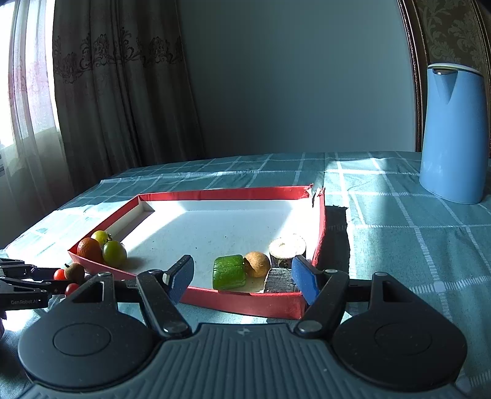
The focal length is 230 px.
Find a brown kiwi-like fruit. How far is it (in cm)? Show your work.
Location: (256, 262)
Edge pixels: (244, 264), (270, 264)
Span in pixels = 270 - 244 = 26 px
Physical span: about 2.4 cm
Depth = focal length * physical span / span in pixels = 230 * 2.4 / 26 = 21.2 cm
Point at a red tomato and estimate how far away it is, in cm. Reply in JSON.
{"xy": [60, 273], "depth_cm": 22.3}
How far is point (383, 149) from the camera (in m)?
0.88
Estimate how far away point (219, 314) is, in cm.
18.6
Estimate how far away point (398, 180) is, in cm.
36.0
